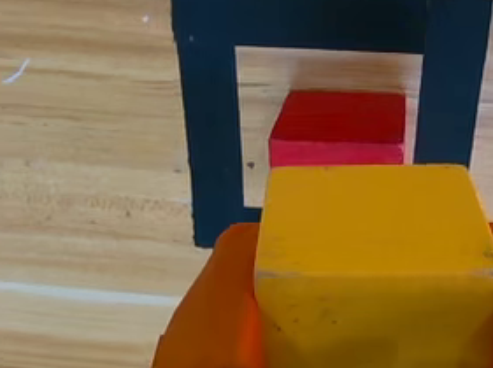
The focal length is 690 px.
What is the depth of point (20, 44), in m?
0.235
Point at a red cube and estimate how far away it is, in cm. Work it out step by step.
Location: (325, 128)
Opposite edges: (274, 129), (404, 129)
Apparent size = 404 - 274 = 130 px
True size ≈ 3.9 cm
Distance = focal length · true size / apparent size = 690 · 3.9 / 130 = 20.7 cm
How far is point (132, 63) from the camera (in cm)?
23.5
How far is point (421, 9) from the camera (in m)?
0.216
